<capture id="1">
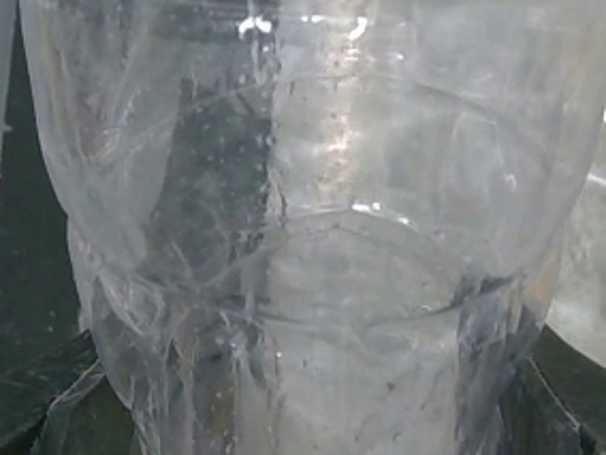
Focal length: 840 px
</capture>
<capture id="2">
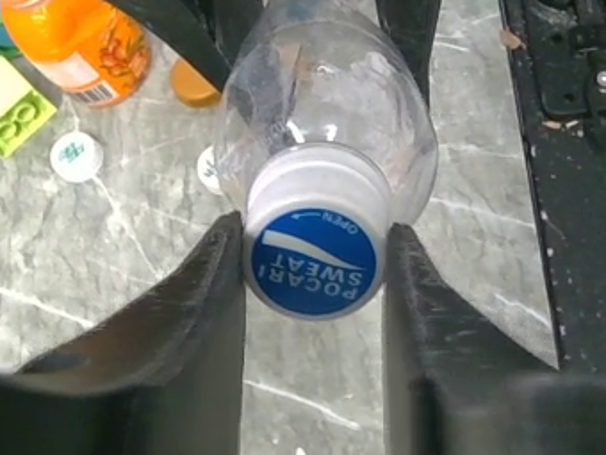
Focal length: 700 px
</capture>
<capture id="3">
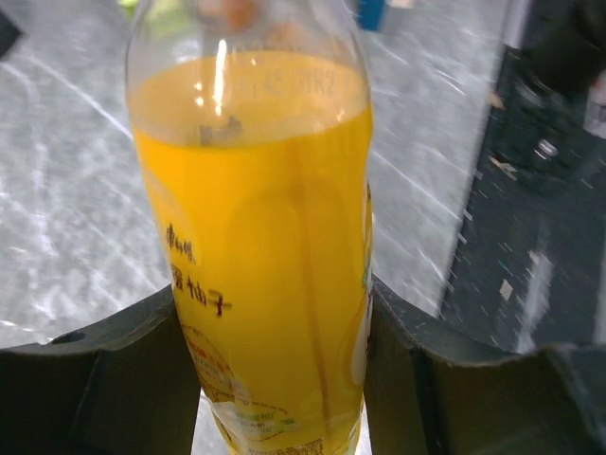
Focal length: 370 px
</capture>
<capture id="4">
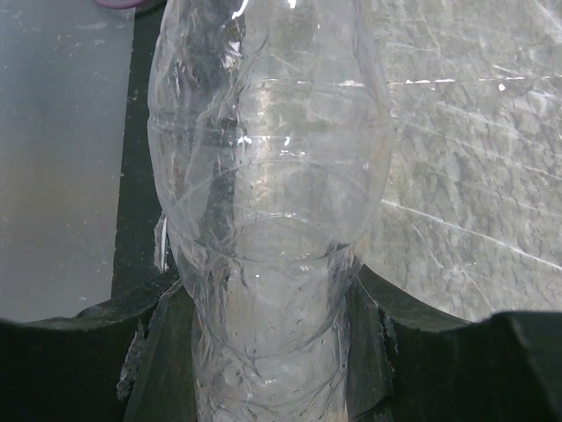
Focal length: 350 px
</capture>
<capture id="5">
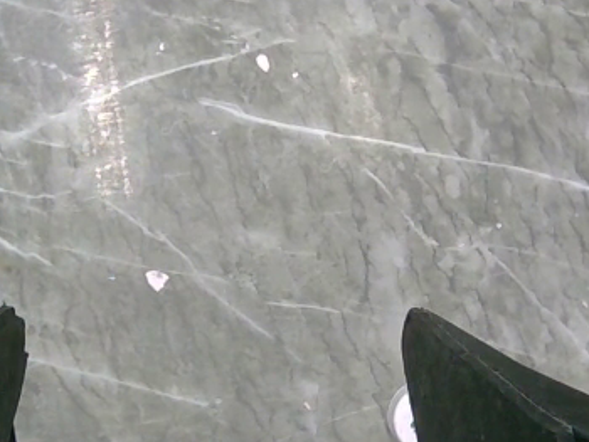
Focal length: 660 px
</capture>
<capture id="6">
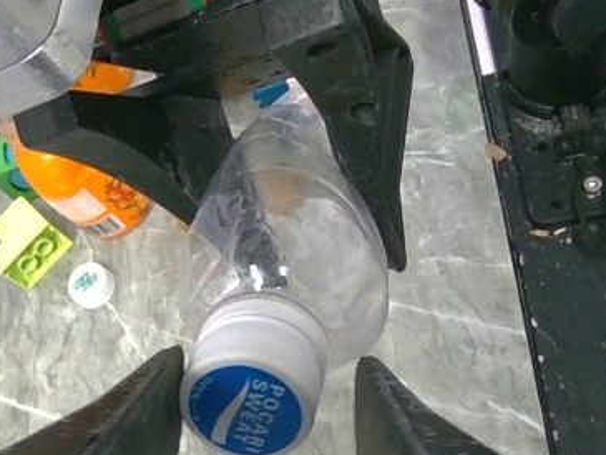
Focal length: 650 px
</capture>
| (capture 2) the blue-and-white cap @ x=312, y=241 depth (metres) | 0.134 |
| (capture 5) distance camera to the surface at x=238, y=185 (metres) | 0.289 |
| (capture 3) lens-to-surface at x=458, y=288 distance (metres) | 0.289 |
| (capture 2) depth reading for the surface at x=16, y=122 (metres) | 0.462 |
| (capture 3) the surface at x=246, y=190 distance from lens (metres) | 0.060 |
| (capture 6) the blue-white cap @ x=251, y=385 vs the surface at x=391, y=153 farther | surface at x=391, y=153 |
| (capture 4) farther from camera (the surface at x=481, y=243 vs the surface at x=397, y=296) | surface at x=481, y=243 |
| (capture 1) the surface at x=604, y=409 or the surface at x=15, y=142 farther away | surface at x=15, y=142 |
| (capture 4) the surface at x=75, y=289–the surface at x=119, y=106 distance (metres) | 0.193 |
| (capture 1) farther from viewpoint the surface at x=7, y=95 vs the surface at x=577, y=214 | surface at x=7, y=95 |
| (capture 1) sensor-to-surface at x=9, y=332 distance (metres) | 0.356 |
